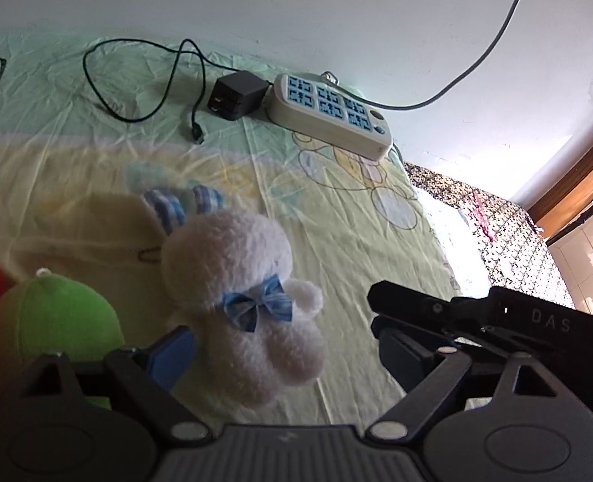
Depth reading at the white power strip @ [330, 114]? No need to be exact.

approx. 394 millimeters

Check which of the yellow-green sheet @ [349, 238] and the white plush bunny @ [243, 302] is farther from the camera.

the yellow-green sheet

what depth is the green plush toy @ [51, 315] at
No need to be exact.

approx. 110 millimeters

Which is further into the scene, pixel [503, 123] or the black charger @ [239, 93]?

pixel [503, 123]

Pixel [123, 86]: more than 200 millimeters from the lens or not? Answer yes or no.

yes

